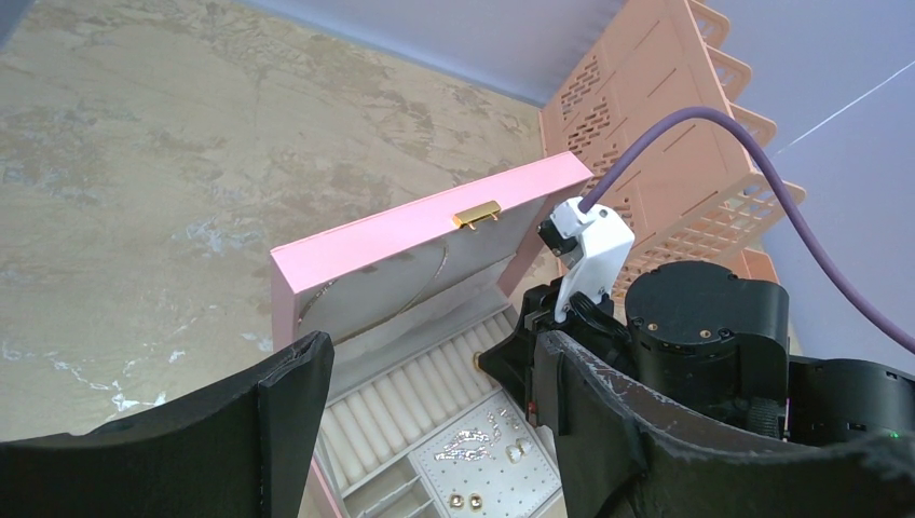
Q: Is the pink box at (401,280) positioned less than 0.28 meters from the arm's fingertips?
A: yes
